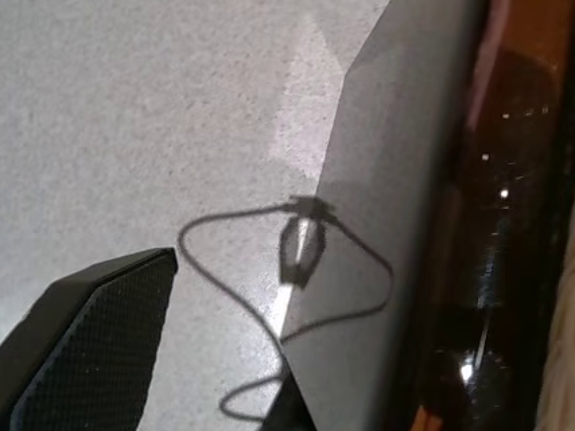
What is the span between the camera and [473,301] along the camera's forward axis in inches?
6.20

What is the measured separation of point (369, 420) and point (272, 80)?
1.404 ft

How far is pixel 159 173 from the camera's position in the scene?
0.552 metres

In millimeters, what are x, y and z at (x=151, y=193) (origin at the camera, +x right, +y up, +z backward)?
(-137, 23, -551)

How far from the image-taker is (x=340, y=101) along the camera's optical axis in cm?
53.6

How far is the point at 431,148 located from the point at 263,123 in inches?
14.66

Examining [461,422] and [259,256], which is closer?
[461,422]

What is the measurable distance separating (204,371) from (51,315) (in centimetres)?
47.3

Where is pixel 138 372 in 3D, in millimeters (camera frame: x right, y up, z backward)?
(-26, -28, -97)

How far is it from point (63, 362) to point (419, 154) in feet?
0.524

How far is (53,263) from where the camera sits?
1.812 ft

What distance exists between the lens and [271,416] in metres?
0.521

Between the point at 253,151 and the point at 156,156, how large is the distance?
0.099 meters

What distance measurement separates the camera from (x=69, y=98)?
567mm

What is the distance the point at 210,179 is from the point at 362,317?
34.7 cm

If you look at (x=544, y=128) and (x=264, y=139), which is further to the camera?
(x=264, y=139)

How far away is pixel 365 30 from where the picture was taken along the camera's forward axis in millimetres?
547

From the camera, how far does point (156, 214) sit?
1.799ft

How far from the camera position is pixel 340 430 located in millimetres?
214

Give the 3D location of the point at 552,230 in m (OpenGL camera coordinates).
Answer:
(0.081, -0.005, -0.154)
